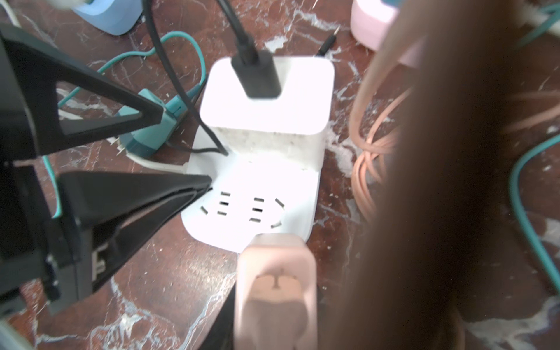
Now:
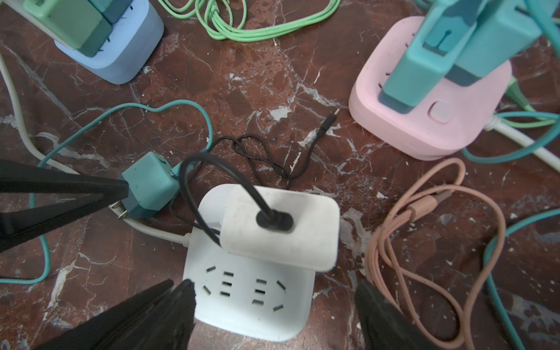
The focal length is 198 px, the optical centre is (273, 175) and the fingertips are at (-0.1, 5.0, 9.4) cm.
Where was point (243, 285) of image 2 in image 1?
[240, 204]
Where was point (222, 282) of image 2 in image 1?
[219, 202]
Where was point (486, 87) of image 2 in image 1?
out of view
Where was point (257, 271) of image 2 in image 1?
[255, 190]
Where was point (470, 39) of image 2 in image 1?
out of view
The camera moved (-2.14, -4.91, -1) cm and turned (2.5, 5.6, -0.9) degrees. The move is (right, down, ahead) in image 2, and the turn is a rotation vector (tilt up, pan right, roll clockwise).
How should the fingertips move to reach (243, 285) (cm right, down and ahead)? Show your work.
Match in image 1: (240, 204)
Lens distortion: small, but non-square pixels can throw off triangulation
Depth ≈ 14.3 cm
Right of the camera ≈ -2.1 cm
Down from the camera ≈ 7.4 cm
Offset = (right, down, depth) - fingertips = (-2.1, 7.4, 14.3) - (-0.1, 5.0, 9.4) = (-2.0, 2.4, 4.9) cm
If I closed now, would that point be between the fingertips? no
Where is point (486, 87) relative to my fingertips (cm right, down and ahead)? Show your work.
Match in image 1: out of view, so can't triangulate
Depth ≈ 14.9 cm
Right of the camera ≈ 16.1 cm
Down from the camera ≈ -6.3 cm
Offset = (right, down, depth) - fingertips = (16.1, -6.3, 14.9) - (-0.1, 5.0, 9.4) = (16.2, -11.3, 5.5) cm
If I closed now, would that point be between the fingertips? no
